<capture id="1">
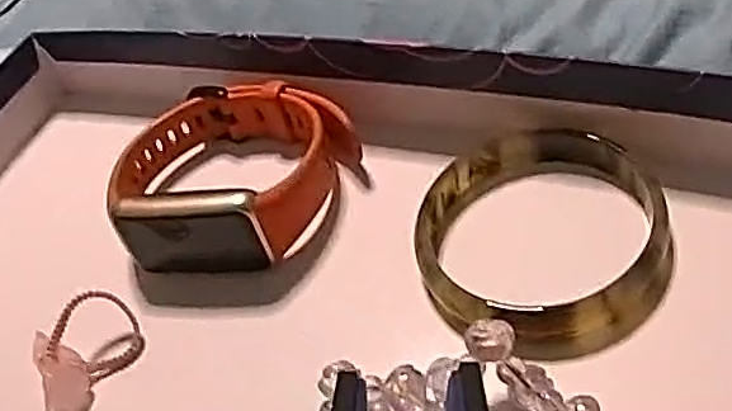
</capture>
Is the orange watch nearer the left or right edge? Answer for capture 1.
left
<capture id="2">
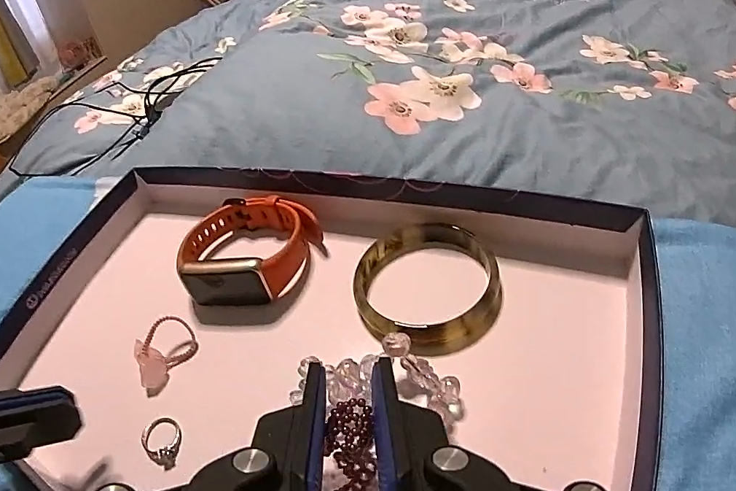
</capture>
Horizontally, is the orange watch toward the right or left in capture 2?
left
